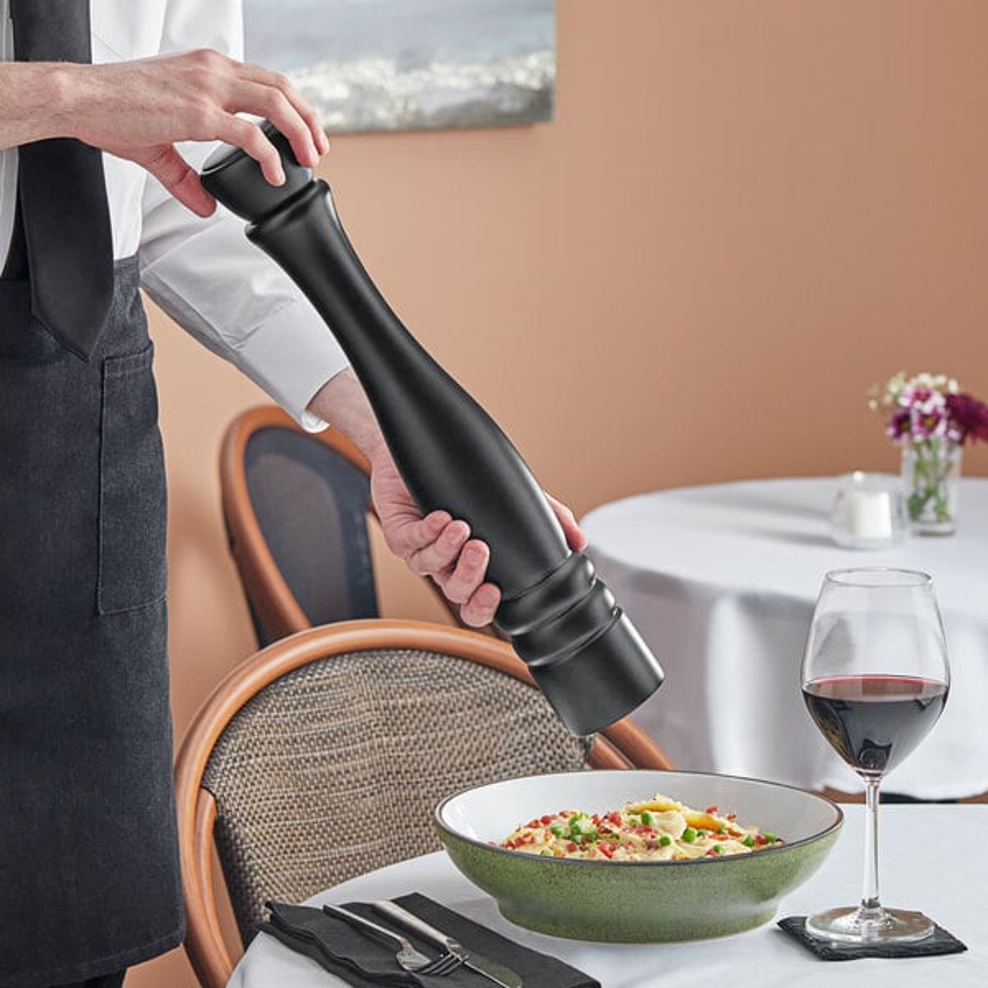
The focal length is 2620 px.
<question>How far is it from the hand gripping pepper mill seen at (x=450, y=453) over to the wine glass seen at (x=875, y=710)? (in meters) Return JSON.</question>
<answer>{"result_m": 0.29}</answer>
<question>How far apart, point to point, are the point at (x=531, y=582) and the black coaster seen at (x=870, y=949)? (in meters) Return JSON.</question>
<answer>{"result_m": 0.29}</answer>
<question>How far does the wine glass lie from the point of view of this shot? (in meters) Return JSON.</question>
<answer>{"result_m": 1.51}</answer>
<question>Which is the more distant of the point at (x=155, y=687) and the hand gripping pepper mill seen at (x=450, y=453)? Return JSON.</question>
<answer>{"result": "point at (x=155, y=687)"}</answer>
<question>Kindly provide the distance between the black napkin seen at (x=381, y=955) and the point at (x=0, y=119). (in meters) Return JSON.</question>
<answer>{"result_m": 0.54}</answer>
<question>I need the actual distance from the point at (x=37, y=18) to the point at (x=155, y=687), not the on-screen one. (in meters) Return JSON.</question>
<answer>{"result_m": 0.46}</answer>
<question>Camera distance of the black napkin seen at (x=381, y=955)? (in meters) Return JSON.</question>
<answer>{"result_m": 1.52}</answer>
